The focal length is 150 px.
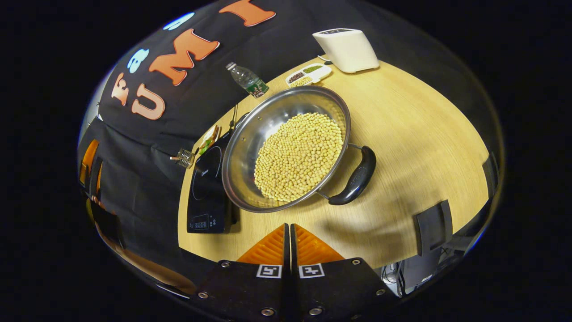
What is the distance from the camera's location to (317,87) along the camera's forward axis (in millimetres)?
211

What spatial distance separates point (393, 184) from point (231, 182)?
10.62 inches

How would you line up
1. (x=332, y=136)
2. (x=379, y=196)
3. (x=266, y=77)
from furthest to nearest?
1. (x=266, y=77)
2. (x=332, y=136)
3. (x=379, y=196)

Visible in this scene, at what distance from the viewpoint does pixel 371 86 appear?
217mm

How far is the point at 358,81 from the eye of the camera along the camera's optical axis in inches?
9.57

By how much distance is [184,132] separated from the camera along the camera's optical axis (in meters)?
0.772

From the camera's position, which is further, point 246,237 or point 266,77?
point 266,77

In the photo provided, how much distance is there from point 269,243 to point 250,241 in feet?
0.621

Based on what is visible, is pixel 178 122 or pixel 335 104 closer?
pixel 335 104

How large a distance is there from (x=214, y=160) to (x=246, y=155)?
0.139 meters

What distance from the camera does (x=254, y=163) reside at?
32.5 centimetres

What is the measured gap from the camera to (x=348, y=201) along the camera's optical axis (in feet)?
0.474

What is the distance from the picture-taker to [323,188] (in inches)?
8.44

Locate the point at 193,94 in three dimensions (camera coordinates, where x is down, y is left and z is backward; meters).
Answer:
(-0.497, 0.489, -0.583)

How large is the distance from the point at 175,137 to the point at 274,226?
959mm

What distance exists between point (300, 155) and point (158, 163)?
118.0 centimetres

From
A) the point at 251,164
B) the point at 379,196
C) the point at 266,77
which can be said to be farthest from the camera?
the point at 266,77

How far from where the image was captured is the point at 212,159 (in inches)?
16.22

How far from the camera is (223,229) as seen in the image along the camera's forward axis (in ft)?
0.893

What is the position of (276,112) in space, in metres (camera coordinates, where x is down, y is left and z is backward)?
(-0.158, 0.013, -0.303)

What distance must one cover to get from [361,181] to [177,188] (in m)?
1.344

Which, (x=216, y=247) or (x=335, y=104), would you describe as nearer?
(x=335, y=104)

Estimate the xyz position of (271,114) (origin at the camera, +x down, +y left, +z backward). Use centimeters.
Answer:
(-15.5, 2.4, -30.8)
